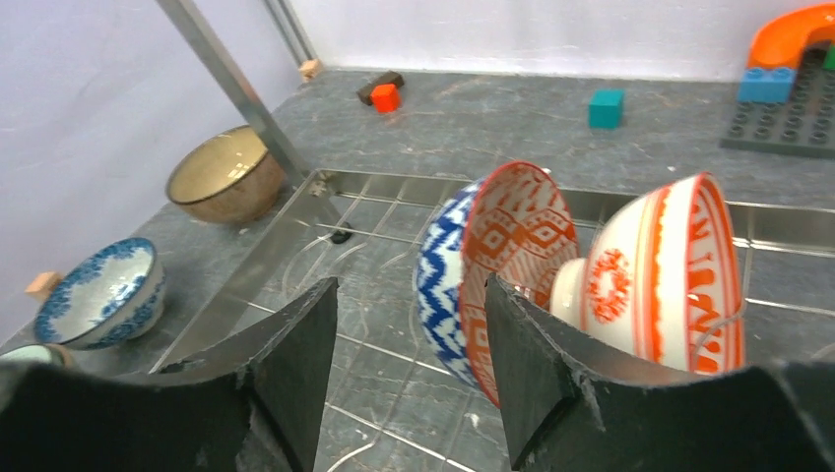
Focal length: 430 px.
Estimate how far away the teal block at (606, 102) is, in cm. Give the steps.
Actual size ~ 3.4 cm
Edges: (606, 89), (606, 128)
Apparent size = 128 - 89 = 39 px
Distance = focal length * actual size / apparent size = 430 * 3.4 / 39 = 37.5 cm
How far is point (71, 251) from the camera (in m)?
0.56
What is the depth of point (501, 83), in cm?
50.4
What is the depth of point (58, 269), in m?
0.55
